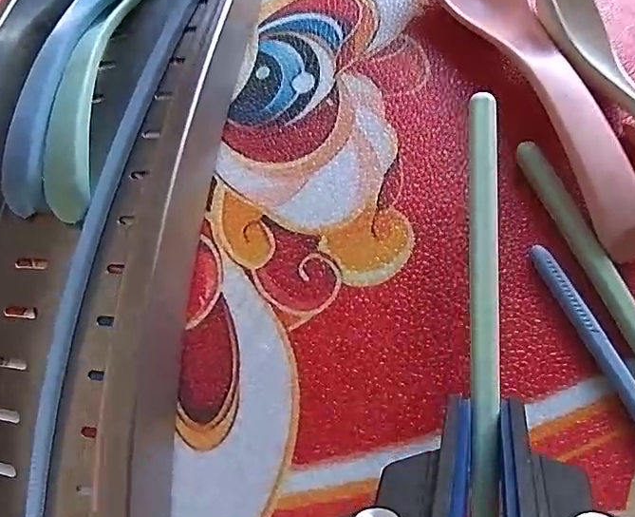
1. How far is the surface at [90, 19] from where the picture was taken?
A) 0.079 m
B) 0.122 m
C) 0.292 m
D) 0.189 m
D
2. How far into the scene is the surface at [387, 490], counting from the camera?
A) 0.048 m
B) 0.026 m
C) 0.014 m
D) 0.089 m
D
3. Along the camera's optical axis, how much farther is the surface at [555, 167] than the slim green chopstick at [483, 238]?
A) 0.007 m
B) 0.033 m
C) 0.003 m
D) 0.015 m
B
